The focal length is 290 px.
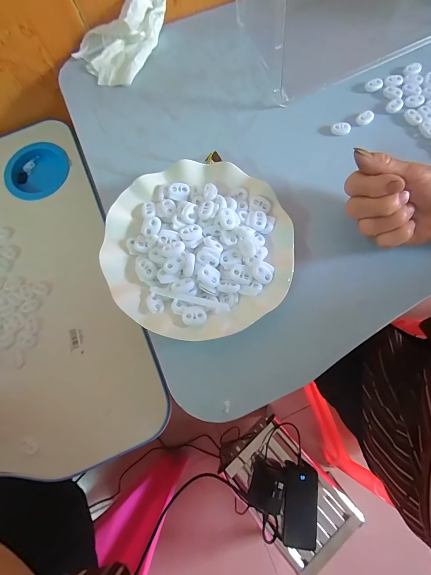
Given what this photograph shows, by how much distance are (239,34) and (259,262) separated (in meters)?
0.327

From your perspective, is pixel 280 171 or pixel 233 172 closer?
pixel 233 172

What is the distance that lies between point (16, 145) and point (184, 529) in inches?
40.59

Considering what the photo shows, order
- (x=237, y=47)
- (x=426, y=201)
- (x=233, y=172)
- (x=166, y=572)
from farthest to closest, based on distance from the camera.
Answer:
(x=166, y=572) > (x=237, y=47) > (x=233, y=172) > (x=426, y=201)

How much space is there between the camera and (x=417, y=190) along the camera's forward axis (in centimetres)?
24.0

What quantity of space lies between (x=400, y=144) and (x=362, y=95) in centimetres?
8.1

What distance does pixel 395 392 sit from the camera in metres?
0.386

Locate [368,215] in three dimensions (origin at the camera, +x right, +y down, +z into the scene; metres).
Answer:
(0.137, -0.064, 0.250)

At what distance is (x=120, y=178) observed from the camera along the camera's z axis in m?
0.324

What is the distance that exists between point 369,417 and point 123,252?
387 millimetres

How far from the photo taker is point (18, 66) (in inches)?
14.33

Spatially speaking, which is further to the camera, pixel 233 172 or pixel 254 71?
pixel 254 71

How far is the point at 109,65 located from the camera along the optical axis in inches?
14.25

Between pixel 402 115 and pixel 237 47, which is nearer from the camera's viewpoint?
pixel 402 115

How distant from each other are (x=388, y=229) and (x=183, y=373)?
0.745 ft

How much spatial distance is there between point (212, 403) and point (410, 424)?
0.889ft

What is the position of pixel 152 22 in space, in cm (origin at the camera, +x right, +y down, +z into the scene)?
(-8.1, -33.9, 35.6)

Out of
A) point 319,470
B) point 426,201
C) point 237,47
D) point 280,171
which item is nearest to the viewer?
point 426,201

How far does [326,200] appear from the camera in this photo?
31.1cm

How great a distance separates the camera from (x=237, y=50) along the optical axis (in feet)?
1.187

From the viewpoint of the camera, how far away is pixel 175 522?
0.851m

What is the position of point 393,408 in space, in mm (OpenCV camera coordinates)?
(235, 159, 376)

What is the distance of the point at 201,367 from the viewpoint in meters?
0.270
